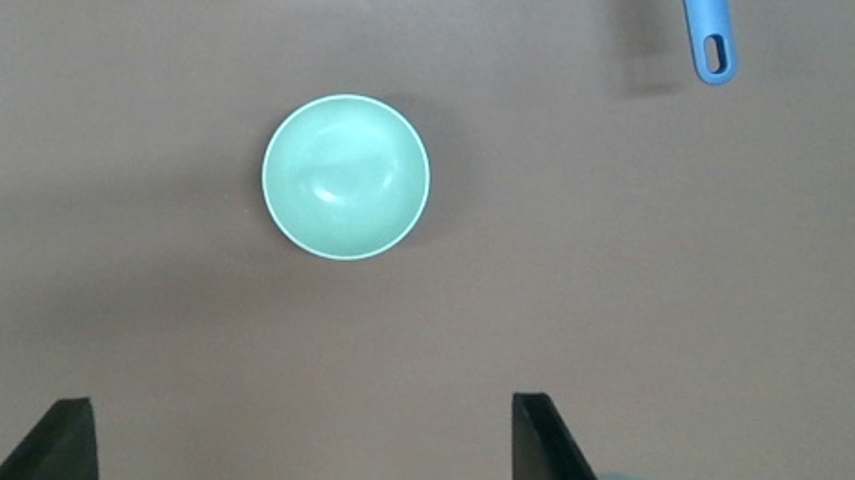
Q1. The green bowl at [344, 172] is how far from the camera? Use cm.
A1. 61.7

Q2. Hey, how wide's the green bowl at [344, 172]? Use cm.
A2. 13.7

